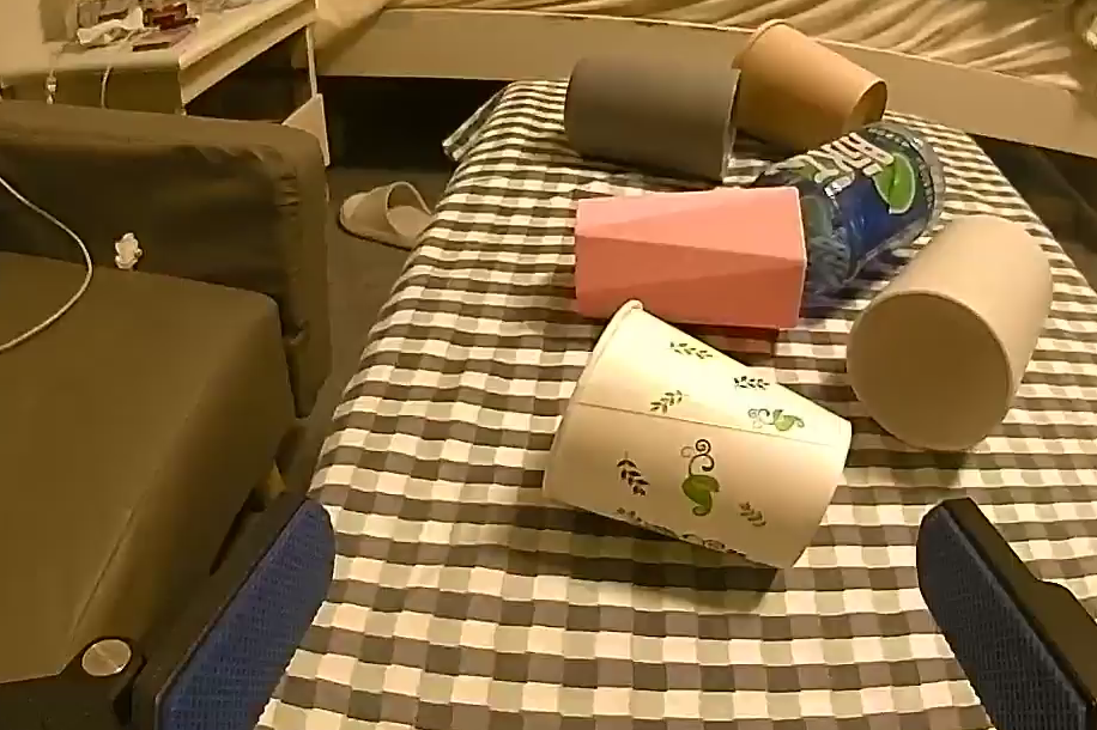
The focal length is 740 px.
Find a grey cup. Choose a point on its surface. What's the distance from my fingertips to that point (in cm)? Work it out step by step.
Where the fingertips would meet: pixel (622, 488), depth ≈ 13.1 cm
Grey cup: pixel (650, 114), depth ≈ 42.2 cm
Forward = object depth - fingertip depth = 42.2 - 13.1 = 29.1 cm
Right of the fingertips ≈ 1.6 cm
Down from the fingertips ≈ -14.1 cm
Straight-line distance = √(forward² + right² + down²) = √(29.1² + 1.6² + (-14.1)²) = 32.4 cm
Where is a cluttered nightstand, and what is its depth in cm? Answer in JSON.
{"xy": [175, 49], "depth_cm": 79.2}
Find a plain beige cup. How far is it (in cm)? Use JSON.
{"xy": [950, 333], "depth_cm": 24.9}
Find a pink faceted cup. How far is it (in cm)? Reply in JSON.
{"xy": [686, 256], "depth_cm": 29.9}
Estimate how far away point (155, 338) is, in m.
0.59
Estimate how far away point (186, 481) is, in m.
0.52
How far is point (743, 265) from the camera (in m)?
0.30
